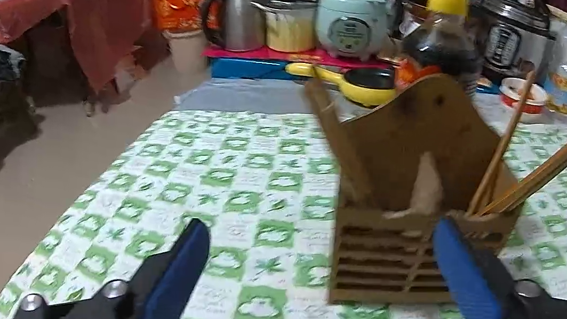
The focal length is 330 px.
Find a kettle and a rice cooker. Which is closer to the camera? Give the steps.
Kettle: pixel (240, 30), depth: about 95.9 cm
Rice cooker: pixel (355, 13), depth: about 85.9 cm
Comparison: 85.9 < 95.9
Closer to the camera: rice cooker
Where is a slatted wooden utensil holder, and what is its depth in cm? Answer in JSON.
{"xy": [382, 256], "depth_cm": 24.0}
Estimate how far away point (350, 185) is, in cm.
21.1
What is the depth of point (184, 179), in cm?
41.7
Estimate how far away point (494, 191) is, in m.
0.25
